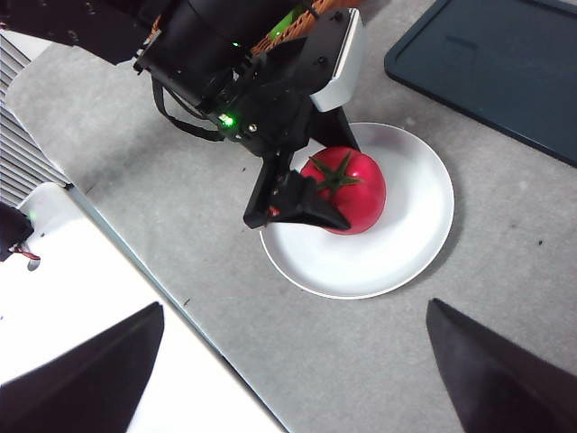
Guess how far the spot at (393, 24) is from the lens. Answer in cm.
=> 48.9 centimetres.
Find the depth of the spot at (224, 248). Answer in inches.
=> 16.9 inches.
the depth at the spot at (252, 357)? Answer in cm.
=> 37.0 centimetres.
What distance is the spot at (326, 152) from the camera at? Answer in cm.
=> 35.7 centimetres.
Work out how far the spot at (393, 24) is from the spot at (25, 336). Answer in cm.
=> 55.5 centimetres.
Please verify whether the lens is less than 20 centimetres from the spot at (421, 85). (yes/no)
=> No.
